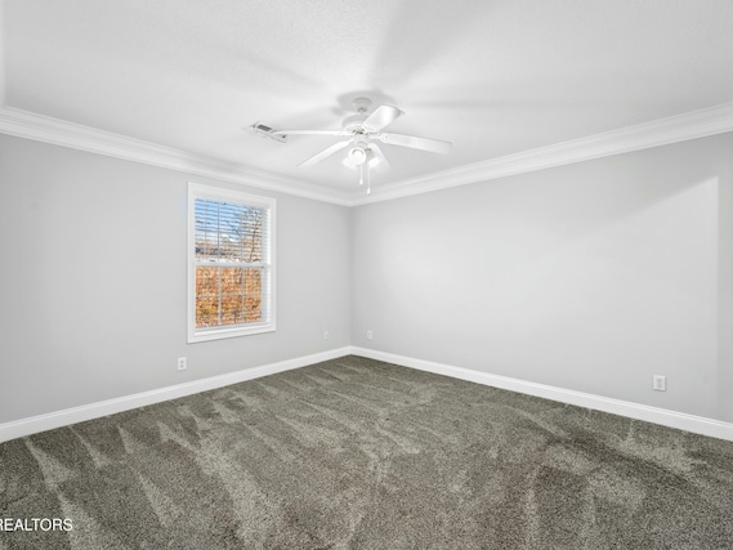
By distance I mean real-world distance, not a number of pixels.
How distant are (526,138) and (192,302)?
366 cm

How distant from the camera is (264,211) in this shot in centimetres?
455

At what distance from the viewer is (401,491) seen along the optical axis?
2087mm

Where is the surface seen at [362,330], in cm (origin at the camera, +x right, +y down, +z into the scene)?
(-6, 83, 541)

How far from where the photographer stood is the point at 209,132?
315cm

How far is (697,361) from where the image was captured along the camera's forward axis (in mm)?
2861

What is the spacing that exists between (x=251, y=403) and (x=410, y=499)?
6.51ft

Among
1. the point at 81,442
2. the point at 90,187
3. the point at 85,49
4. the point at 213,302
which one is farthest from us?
the point at 213,302

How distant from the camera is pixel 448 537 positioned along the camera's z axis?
1716mm

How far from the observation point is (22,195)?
281 cm

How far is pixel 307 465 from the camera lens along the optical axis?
2371mm

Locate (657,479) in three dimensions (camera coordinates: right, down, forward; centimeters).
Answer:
(177, 125, 219)

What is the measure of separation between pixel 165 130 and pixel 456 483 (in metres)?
3.49

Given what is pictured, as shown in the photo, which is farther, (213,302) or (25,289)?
(213,302)

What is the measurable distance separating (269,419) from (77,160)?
2741mm

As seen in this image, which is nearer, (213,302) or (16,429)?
(16,429)

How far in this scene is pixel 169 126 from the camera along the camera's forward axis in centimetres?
304

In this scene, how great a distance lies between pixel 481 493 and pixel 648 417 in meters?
2.00

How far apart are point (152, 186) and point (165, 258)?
0.71 metres

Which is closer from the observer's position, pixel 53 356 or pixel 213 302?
pixel 53 356

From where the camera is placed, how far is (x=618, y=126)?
3063mm

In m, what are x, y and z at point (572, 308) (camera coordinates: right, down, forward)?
(2.00, 0.32, 3.50)

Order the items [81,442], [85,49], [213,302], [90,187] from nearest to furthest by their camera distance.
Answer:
[85,49], [81,442], [90,187], [213,302]
